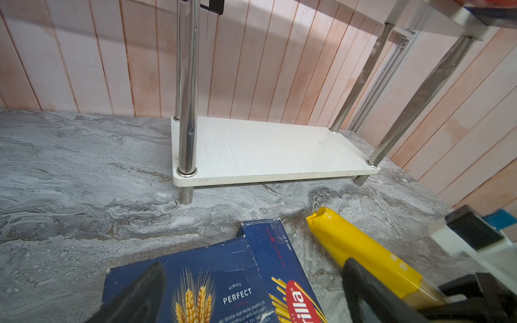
quick check: the yellow bag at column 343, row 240 left or right of the tool tip

right

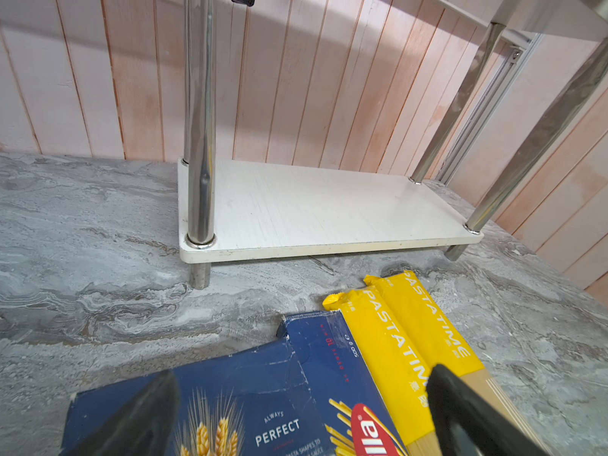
quick check: the Barilla box at column 234, row 404 left or right of the tool tip

left

